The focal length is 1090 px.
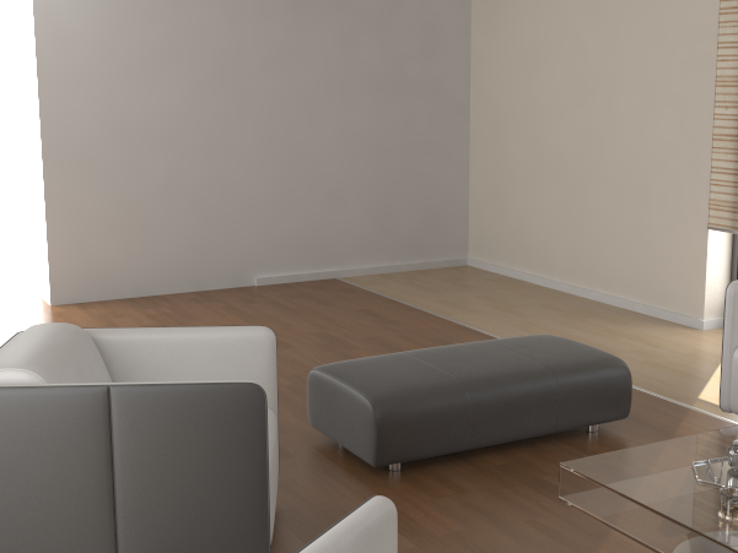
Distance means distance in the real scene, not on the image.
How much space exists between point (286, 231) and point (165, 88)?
1.40 meters

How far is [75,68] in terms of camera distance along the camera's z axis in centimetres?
736

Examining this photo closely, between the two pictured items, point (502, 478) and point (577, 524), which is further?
point (502, 478)

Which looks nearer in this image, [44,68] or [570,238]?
[44,68]

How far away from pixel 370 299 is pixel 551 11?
2445mm

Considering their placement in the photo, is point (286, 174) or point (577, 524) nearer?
point (577, 524)

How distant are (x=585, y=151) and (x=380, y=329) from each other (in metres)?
2.05

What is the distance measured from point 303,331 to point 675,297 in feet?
7.81

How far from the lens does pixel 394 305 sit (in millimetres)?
7464

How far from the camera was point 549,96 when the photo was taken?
7.89m

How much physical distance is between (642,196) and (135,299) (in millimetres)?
3563

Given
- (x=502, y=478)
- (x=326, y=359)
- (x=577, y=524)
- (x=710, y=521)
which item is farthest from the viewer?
(x=326, y=359)

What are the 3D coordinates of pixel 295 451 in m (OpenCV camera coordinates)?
(-0.31, 0.74, 4.58)

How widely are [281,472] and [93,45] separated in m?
4.12

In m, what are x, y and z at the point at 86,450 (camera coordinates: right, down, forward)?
(-0.84, 0.52, 3.25)

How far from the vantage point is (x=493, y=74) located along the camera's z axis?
335 inches

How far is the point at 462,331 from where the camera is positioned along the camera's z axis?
6.70 m

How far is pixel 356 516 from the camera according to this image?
2.25 metres

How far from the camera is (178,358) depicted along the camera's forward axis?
3.93 meters

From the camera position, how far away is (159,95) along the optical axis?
7.65 m

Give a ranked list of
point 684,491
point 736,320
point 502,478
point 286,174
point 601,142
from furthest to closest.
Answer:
point 286,174 → point 601,142 → point 736,320 → point 502,478 → point 684,491

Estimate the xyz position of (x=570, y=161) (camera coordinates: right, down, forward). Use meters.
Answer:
(1.44, -0.82, 7.75)

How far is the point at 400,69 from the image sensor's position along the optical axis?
8.49 meters
